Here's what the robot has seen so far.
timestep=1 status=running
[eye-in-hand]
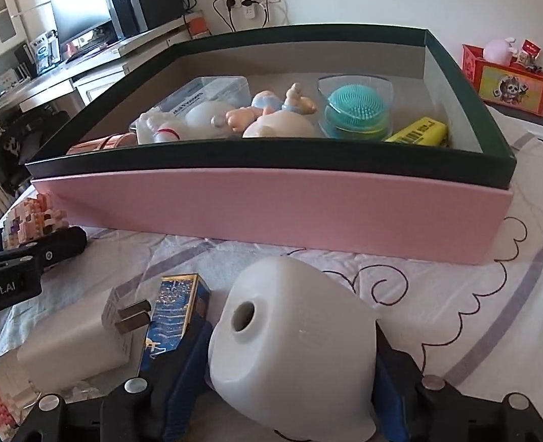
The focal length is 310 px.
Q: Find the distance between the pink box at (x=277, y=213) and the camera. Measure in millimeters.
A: 135
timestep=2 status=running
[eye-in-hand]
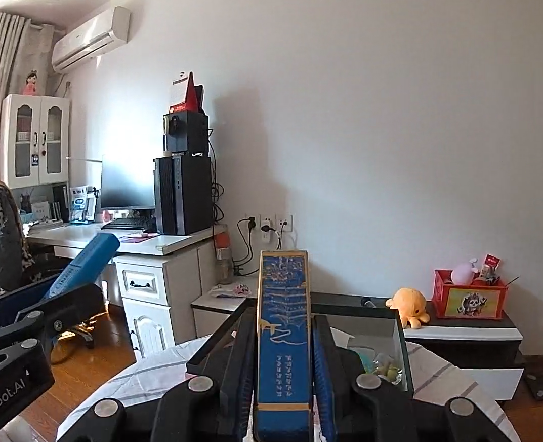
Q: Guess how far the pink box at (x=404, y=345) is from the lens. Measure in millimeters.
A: 386
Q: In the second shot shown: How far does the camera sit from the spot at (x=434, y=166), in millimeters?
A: 1299
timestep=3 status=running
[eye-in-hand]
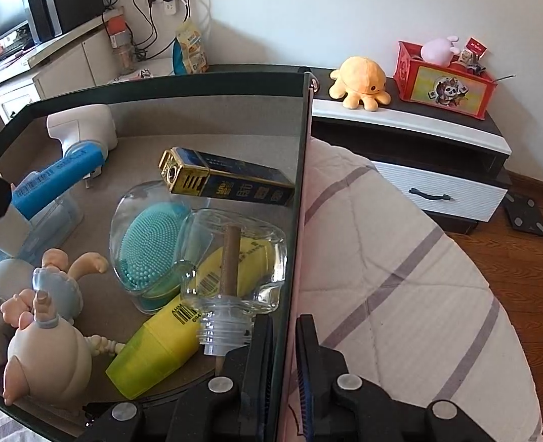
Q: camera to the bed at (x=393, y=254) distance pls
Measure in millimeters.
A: 165
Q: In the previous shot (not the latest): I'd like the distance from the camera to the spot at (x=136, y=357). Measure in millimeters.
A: 1342
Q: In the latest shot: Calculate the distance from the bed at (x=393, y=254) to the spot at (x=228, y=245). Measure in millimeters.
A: 92
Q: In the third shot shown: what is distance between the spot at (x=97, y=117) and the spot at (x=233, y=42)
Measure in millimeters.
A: 1051
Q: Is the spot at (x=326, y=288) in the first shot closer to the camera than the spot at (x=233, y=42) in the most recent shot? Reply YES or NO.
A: YES
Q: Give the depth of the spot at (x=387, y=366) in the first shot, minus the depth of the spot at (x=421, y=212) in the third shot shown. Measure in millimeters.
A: -110
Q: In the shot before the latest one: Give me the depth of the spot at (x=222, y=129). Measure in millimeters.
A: 1626
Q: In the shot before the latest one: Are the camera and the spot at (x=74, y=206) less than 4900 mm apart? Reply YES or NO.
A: YES
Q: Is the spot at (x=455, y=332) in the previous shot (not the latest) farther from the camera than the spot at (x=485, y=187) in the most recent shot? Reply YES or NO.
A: YES
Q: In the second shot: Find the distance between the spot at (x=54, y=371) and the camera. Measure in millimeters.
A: 1315
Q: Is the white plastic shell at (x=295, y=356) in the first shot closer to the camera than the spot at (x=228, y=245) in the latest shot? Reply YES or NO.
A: YES
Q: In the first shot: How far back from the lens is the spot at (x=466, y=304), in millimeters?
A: 109
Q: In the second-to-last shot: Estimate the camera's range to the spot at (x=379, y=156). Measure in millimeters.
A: 1381
